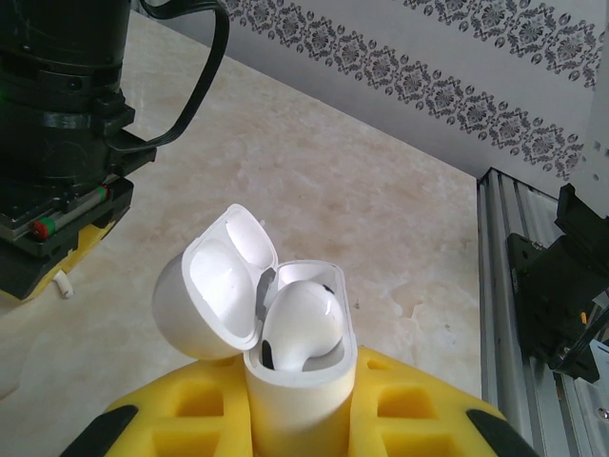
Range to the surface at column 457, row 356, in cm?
30.7

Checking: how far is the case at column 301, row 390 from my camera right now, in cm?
6.2

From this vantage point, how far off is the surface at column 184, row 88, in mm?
509

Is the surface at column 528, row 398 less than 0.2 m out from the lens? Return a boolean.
False

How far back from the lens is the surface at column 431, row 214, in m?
0.470

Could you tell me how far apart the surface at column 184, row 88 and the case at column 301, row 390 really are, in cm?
52.3

